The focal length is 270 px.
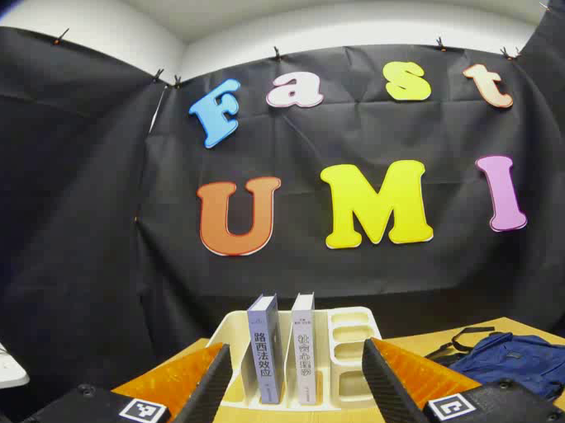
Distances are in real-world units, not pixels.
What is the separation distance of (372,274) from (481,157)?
585 mm

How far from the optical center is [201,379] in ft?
0.297

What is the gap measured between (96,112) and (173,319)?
94.5cm

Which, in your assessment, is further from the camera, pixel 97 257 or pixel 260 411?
pixel 97 257

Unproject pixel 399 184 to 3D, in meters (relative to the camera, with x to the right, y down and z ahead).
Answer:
(0.367, -0.104, 0.763)

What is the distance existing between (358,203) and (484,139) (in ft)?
1.751

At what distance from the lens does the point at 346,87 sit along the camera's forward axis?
89.9 cm

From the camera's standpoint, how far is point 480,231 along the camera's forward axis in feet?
2.065

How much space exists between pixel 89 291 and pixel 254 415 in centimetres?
65.5

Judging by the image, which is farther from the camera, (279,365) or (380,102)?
(380,102)

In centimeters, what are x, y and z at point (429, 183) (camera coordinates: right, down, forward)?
(46.4, -11.1, 73.1)

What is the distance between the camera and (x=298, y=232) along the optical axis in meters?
0.804

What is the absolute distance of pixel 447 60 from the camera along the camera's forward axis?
2.583 ft

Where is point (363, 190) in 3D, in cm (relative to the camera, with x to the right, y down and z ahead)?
(25.4, -7.6, 78.9)

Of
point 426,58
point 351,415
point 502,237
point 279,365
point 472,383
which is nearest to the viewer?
point 472,383

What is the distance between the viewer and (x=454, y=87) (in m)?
0.748

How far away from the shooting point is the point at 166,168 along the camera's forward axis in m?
0.954

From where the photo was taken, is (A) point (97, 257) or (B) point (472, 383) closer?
(B) point (472, 383)

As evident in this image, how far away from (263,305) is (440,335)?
60.4cm

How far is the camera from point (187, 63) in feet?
4.137

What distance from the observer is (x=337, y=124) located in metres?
0.861

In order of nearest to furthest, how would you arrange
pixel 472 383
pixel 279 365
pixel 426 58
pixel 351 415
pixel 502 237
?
pixel 472 383
pixel 351 415
pixel 279 365
pixel 502 237
pixel 426 58

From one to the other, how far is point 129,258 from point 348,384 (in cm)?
84.0
